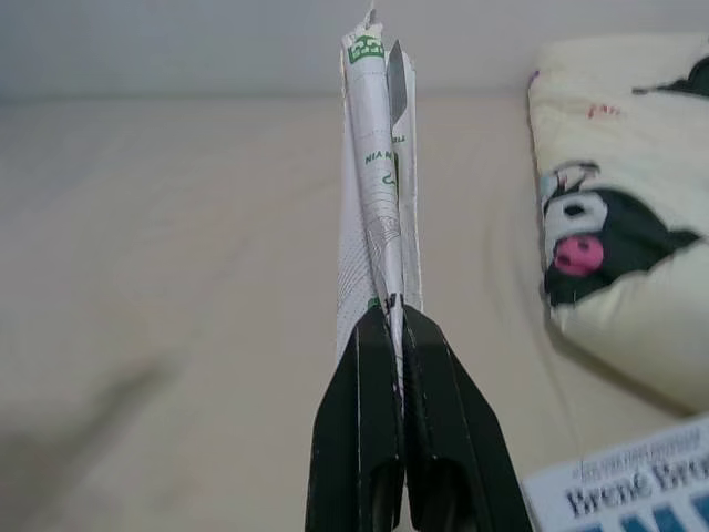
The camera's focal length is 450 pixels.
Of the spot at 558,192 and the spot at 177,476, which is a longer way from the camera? the spot at 558,192
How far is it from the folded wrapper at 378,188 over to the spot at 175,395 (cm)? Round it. approx. 33 cm
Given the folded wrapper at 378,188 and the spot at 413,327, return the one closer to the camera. the spot at 413,327
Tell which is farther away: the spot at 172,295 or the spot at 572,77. the spot at 572,77
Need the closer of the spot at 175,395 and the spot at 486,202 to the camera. the spot at 175,395
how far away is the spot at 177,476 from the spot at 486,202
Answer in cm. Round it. approx. 44 cm
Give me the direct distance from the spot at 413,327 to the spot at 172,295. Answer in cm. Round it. approx. 44 cm
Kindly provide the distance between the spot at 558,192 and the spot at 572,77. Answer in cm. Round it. approx. 34 cm
